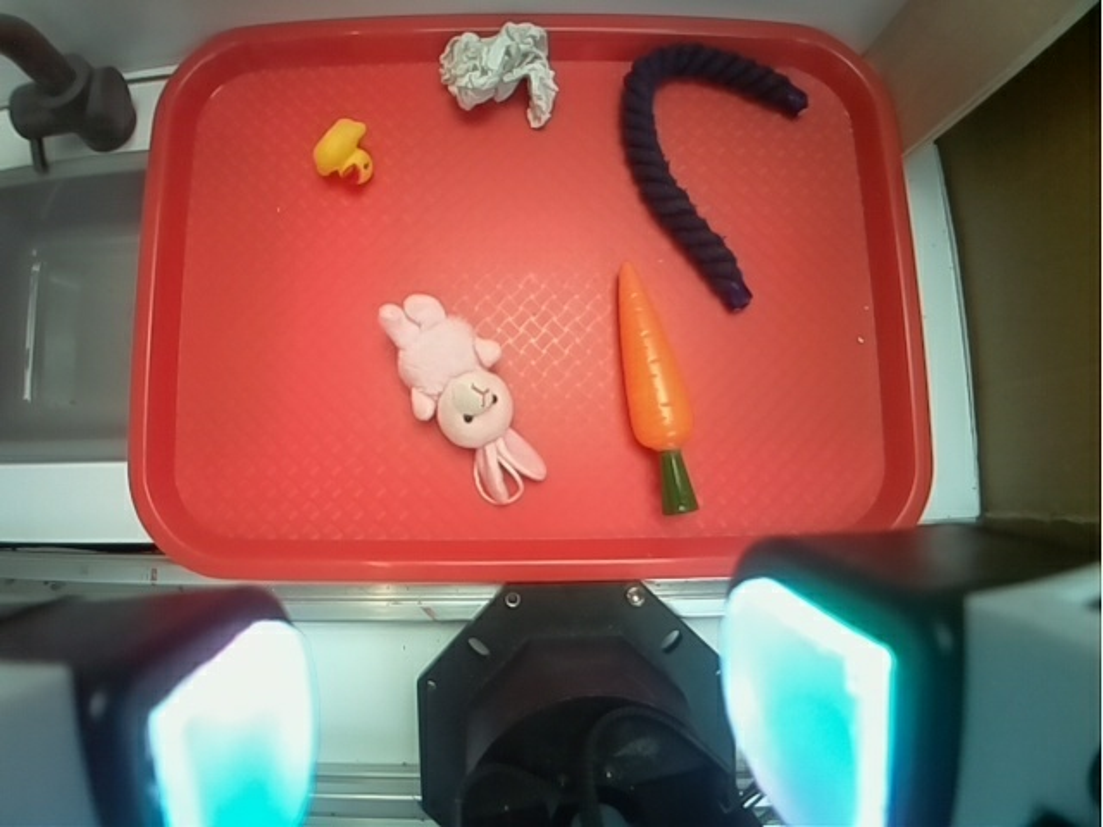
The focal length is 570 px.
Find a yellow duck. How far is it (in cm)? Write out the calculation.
Location: (343, 154)
Edge pixels: (339, 177), (352, 120)
Size in pixels = √((352 − 339)² + (177 − 120)²) = 58 px
Physical size ≈ 2.9 cm
Depth = focal length × physical size ÷ size in pixels = 570 × 2.9 ÷ 58 = 28.5 cm
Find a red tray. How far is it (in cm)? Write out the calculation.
Location: (261, 448)
Edge pixels: (138, 298), (917, 298)
Size in pixels = 917 − 138 = 779 px
Physical size ≈ 40.4 cm
Depth = focal length × physical size ÷ size in pixels = 570 × 40.4 ÷ 779 = 29.6 cm
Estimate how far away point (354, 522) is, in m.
0.282
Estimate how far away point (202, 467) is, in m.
0.284
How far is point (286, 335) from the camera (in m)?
0.292
